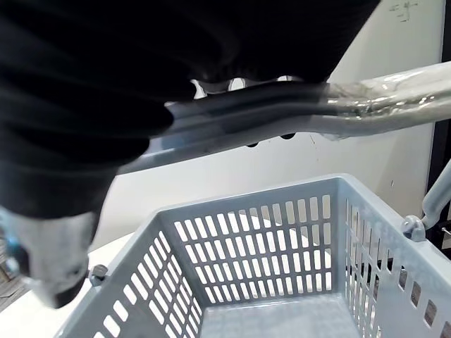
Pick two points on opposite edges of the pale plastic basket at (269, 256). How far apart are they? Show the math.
Real span ≈ 25.5 cm
Opposite edges: (118, 256), (444, 256)
Span in the image = 444 − 118 = 326 px
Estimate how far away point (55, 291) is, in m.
0.089
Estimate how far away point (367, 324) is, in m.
0.227
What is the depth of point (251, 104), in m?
0.073
